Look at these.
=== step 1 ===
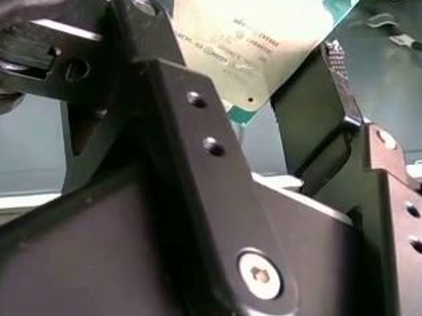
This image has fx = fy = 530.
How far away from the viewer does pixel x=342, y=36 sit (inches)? ~12.4 inches
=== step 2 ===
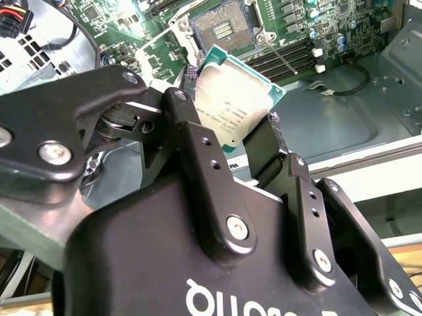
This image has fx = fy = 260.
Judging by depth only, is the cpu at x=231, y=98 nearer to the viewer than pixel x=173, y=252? no
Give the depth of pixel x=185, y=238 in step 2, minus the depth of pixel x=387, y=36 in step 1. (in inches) -9.5 inches
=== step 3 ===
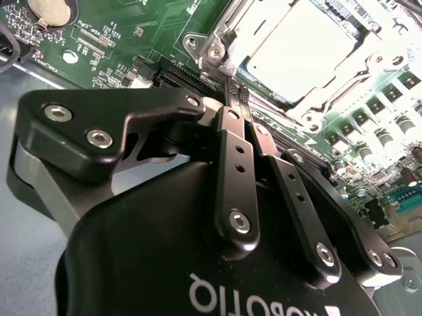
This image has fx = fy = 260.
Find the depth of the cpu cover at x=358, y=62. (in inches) ~5.2 inches
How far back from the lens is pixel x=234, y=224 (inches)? ~2.7 inches
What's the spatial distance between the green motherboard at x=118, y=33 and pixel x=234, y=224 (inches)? ~4.7 inches
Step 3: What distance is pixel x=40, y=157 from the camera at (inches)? ~2.9 inches
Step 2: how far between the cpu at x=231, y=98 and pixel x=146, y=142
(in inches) ~2.3 inches
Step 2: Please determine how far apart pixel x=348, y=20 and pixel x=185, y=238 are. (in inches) ~12.0 inches
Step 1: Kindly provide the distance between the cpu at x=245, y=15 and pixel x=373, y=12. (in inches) ~8.1 inches
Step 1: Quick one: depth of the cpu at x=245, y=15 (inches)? ~5.8 inches
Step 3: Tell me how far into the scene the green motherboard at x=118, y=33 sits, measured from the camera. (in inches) ~5.4 inches
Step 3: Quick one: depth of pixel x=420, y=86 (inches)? ~5.6 inches
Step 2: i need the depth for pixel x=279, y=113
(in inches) ~11.8 inches
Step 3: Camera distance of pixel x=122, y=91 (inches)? ~3.8 inches
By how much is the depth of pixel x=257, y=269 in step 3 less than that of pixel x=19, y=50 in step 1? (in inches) 1.4 inches
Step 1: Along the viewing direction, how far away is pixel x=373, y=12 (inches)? ~12.8 inches
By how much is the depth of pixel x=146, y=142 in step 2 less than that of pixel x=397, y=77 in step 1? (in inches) 6.5 inches
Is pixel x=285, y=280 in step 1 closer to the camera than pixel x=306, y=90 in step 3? yes
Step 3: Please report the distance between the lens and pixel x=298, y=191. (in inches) ~3.9 inches
